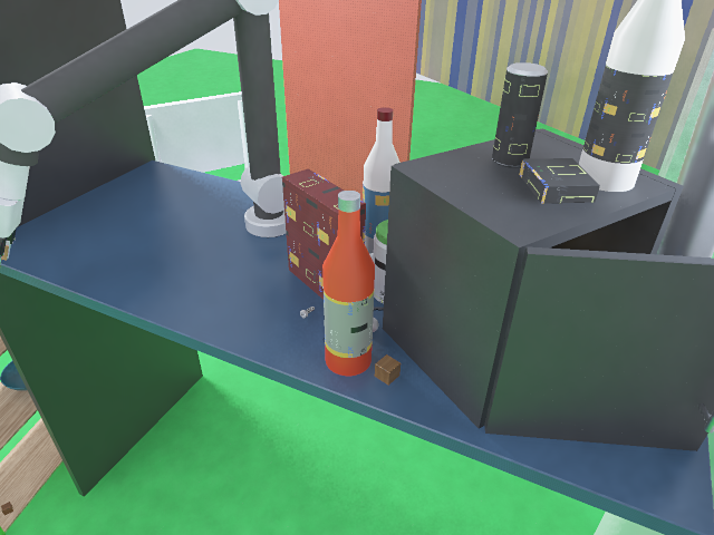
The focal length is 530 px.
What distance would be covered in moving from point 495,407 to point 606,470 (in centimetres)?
16.7

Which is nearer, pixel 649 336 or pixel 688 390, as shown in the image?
pixel 649 336

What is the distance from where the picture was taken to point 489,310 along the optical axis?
0.66m

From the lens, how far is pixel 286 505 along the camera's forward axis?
1609 mm

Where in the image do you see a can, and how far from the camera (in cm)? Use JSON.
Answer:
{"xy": [519, 113], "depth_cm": 70.9}

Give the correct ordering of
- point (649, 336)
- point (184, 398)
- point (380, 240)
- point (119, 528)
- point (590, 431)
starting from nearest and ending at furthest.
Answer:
point (649, 336) < point (590, 431) < point (380, 240) < point (119, 528) < point (184, 398)

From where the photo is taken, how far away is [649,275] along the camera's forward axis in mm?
576

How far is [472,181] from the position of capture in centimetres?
72.0

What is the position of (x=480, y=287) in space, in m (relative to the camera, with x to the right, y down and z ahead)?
(0.154, 0.024, 0.661)

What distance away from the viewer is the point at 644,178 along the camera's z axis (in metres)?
0.73

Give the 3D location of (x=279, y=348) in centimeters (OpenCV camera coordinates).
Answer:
(-13.1, 13.6, 89.0)

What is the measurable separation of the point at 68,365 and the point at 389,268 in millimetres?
1058

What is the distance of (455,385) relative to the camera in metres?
0.78

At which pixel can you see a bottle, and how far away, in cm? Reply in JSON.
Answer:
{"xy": [348, 293], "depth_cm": 74.6}

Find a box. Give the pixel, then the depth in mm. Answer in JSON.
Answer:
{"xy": [559, 181], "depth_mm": 667}

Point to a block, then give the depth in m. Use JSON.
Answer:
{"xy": [387, 369], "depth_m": 0.814}

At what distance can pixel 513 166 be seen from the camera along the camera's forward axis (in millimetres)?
753

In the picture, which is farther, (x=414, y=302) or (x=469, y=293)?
(x=414, y=302)

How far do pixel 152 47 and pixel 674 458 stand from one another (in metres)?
1.01

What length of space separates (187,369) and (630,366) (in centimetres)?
162.5

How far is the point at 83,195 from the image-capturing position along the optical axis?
1334mm
